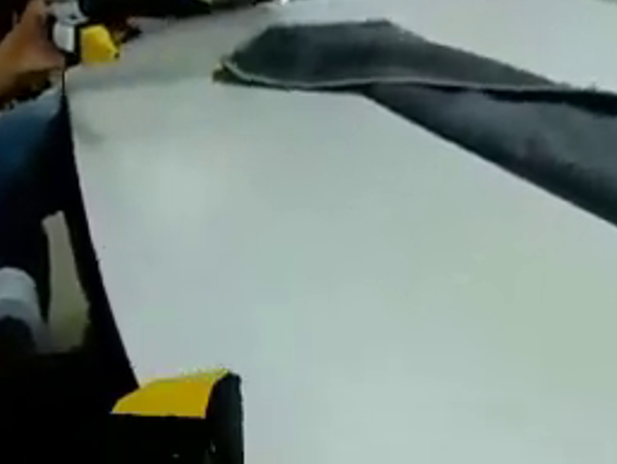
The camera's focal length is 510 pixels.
- What's the depth of the towel near (x=608, y=171) in this frame in cm? No need to be exact. Just the number.
= 29
- What depth does the camera see the point at (x=438, y=319) at in cm? No need to be exact. Just the number.
= 23
- What depth does the camera see the point at (x=529, y=340) at in cm? No need to be exact. Just the number.
= 21
- How much distance lies between the point at (x=438, y=319) and the towel near (x=608, y=171), point to point in cm? No need to be exact. Just the number.
= 17
- What's the camera's distance to the point at (x=151, y=202) in cm? No need to be exact. Just the number.
= 33
- Camera-wise, the point at (x=269, y=357) or the point at (x=474, y=206), which is closer?
= point at (x=269, y=357)
- Estimate depth: the point at (x=89, y=228). Answer in cm. No need to be exact. Just the number.
= 31
